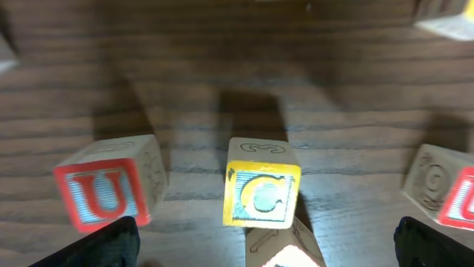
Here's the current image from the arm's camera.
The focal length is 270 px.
I'd like to know the width of the yellow-faced cube at (263, 169).
29mm
Can you measure the yellow-faced cube at (263, 169) to the red-faced cube at (111, 180)?
(1) 109mm
(2) 58mm
(2)
How far off is the yellow-faced cube at (263, 169) from whoever took this picture?
(1) 105mm
(2) 209mm
(1)
Camera-to-red-faced cube at (111, 180) range?
(1) 101mm
(2) 154mm
(1)
